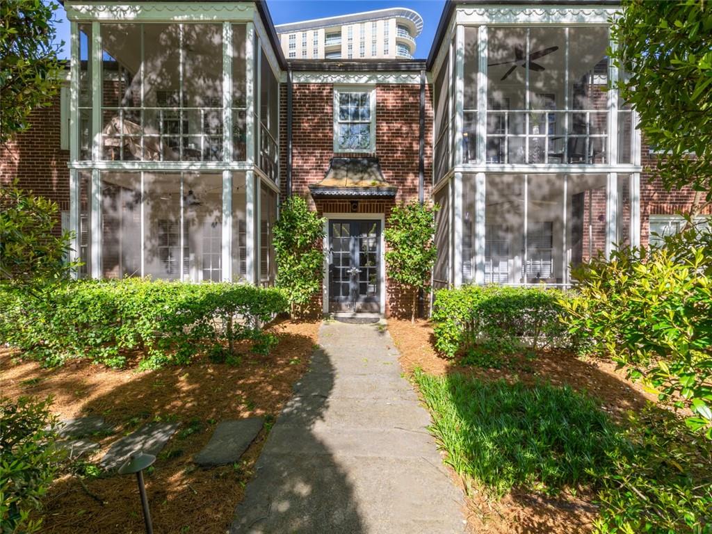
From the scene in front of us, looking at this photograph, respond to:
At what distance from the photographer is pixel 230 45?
679cm

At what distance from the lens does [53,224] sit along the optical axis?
2096mm

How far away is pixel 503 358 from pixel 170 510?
475 centimetres

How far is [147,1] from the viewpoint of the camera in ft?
22.0

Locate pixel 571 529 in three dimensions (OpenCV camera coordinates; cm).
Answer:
(146, 178, 229)

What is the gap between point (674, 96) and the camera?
173 centimetres

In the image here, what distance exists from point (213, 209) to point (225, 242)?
2202 millimetres

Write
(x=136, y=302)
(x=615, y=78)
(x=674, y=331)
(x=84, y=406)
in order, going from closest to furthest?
(x=674, y=331)
(x=84, y=406)
(x=136, y=302)
(x=615, y=78)

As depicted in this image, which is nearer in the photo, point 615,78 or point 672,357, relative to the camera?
point 672,357

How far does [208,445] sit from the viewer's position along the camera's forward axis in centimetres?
315

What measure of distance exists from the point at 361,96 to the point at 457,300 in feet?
21.6

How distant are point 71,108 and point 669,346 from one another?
378 inches

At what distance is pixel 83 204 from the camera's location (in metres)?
7.46

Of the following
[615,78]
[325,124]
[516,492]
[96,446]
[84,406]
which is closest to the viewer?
[516,492]

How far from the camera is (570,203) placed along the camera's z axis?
930cm

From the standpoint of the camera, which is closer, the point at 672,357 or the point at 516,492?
the point at 672,357

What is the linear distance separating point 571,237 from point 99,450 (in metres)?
10.8

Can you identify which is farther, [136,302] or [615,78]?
[615,78]

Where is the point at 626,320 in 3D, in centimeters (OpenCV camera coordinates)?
(130, 26, 162)

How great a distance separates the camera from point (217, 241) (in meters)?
9.06

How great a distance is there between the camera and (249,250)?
7.06m

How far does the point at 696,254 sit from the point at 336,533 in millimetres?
2562

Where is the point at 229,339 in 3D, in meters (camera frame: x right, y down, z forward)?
(-2.05, 1.17, 5.44)
